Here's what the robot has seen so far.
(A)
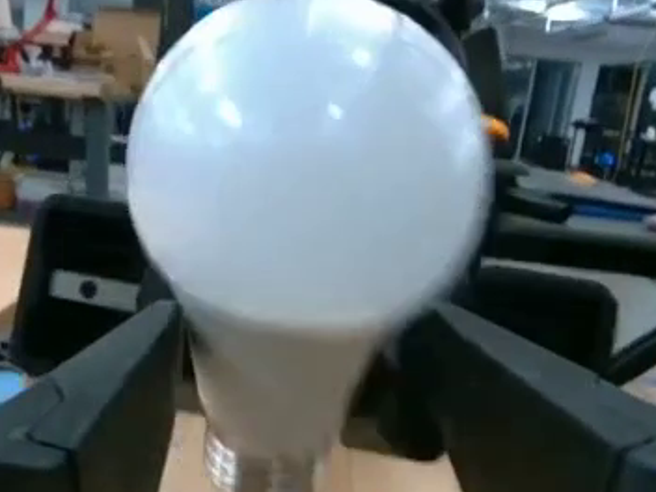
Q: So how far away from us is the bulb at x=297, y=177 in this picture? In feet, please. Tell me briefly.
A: Roughly 0.3 feet from the viewpoint.
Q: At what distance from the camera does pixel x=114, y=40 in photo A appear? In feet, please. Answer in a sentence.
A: It's roughly 7.9 feet from the lens.
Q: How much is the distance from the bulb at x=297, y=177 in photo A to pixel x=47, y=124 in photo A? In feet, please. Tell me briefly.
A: 10.4 feet or so.
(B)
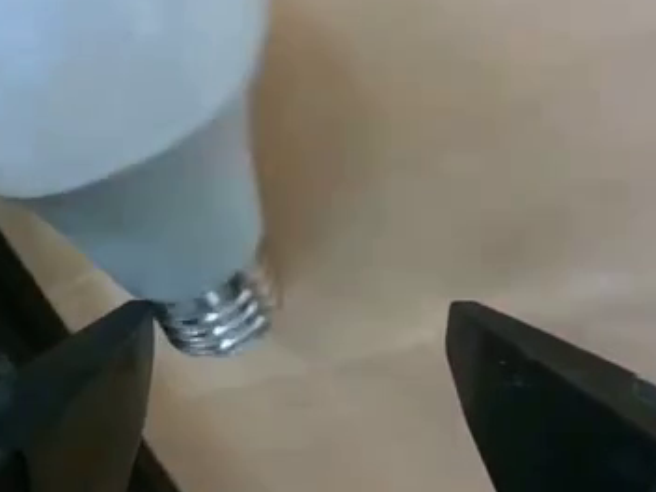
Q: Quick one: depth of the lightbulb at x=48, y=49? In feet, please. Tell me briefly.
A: Estimated at 0.2 feet.
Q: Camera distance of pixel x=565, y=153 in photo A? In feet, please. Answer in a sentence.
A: It's about 16.7 feet away.
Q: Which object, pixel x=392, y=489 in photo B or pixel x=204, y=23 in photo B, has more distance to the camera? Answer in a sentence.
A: Pixel x=392, y=489 in photo B sits farther back.
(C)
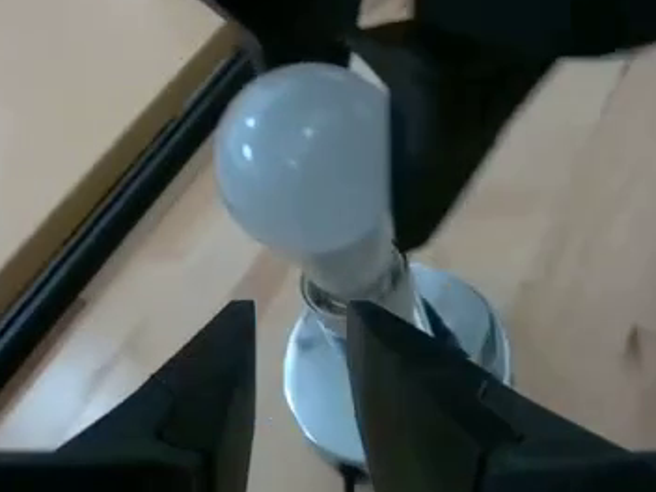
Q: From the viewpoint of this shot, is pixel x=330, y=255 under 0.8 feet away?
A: yes
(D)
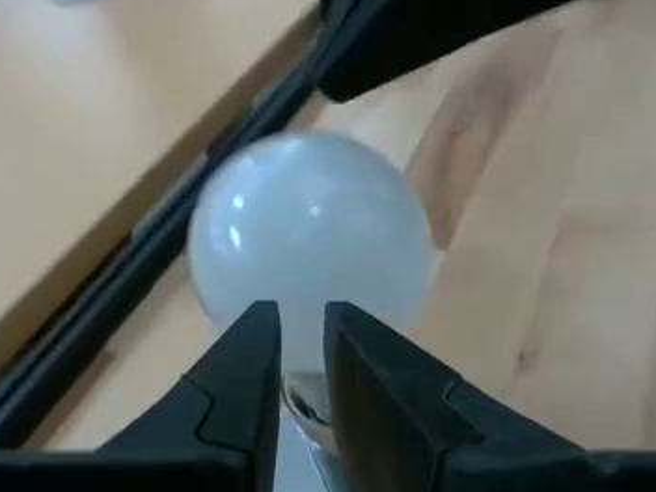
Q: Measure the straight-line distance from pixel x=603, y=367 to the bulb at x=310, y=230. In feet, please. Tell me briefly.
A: Somewhere around 0.6 feet.
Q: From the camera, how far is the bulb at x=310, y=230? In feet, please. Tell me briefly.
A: Looks like 0.4 feet.
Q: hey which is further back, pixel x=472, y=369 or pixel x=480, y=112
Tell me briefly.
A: pixel x=480, y=112
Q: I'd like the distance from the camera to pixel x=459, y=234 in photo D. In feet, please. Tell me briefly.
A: Roughly 1.1 feet from the viewpoint.
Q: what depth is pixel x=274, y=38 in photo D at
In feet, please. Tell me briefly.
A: 1.8 feet from the camera.
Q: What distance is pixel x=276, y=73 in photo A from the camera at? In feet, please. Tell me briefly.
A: Roughly 0.3 feet from the viewpoint.
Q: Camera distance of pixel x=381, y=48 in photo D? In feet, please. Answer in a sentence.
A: It's roughly 0.5 feet from the lens.
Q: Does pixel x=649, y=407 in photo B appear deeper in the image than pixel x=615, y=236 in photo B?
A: no
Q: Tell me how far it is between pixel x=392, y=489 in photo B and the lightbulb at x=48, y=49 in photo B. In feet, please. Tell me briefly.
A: Just about 0.4 feet.
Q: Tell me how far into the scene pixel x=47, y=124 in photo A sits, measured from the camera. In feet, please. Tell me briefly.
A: About 9.3 feet from the camera.
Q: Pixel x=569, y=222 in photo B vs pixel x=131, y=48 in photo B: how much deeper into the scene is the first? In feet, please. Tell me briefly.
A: Approximately 0.2 feet.
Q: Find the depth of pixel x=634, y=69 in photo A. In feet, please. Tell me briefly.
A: Maybe 17.1 feet.
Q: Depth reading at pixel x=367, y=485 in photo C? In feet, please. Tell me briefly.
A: Estimated at 0.8 feet.
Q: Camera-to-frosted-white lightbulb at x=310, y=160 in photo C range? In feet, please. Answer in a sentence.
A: I'd say 0.5 feet.
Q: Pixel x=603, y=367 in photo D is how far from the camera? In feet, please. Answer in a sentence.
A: I'd say 0.8 feet.
